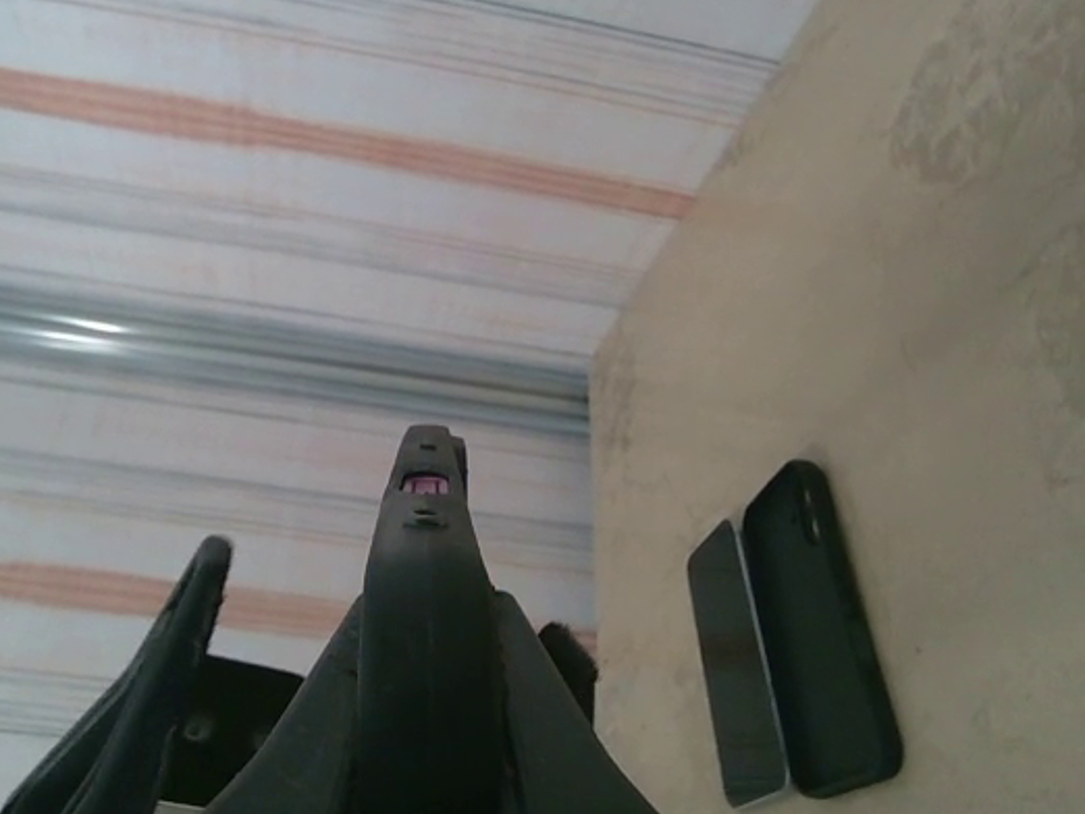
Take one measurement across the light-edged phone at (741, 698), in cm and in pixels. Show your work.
Real size ≈ 14.4 cm
Edge pixels: (713, 532), (759, 798)
Size in pixels = √((759 - 713)² + (798 - 532)²) = 270 px
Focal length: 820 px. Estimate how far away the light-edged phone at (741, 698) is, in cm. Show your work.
Depth = focal length × real size / size in pixels = 820 × 14.4 / 270 = 43.7 cm
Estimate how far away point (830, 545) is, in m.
0.385
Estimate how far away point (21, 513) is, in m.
0.747
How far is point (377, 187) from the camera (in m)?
0.656
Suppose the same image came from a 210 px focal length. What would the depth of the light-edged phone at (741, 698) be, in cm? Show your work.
Depth = focal length × real size / size in pixels = 210 × 14.4 / 270 = 11.2 cm
